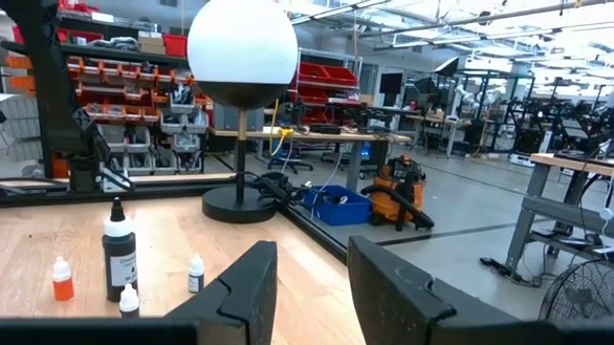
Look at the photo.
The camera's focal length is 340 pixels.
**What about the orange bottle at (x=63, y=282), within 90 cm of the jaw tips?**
yes

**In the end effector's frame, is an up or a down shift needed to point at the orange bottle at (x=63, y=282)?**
down

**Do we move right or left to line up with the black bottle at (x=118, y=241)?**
left

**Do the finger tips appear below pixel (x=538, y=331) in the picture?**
no

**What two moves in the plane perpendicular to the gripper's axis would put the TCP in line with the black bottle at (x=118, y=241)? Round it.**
0.19 m to the left and 0.13 m down

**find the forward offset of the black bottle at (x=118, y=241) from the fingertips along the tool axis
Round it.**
about 0.23 m

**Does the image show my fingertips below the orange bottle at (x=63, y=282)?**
no

